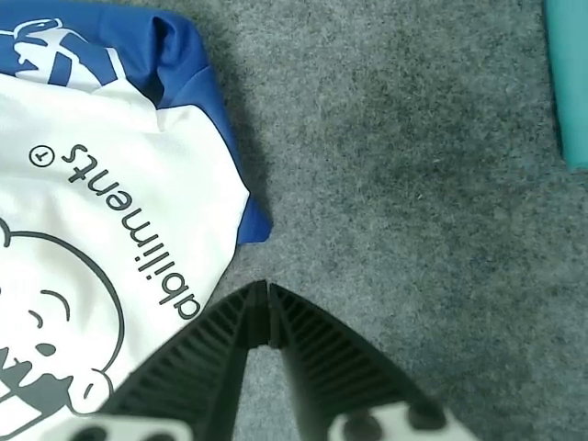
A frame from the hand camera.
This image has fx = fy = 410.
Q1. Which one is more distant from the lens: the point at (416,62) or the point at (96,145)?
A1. point at (416,62)

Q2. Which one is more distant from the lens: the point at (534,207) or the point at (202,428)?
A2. point at (534,207)

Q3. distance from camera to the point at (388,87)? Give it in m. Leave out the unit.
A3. 0.254

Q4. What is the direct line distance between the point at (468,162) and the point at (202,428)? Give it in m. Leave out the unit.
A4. 0.225

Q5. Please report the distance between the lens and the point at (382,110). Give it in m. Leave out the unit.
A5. 0.254

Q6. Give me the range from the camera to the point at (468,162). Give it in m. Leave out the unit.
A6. 0.249

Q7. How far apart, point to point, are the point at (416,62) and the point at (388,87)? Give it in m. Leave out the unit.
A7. 0.022

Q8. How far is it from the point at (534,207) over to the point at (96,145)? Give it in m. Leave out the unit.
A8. 0.248

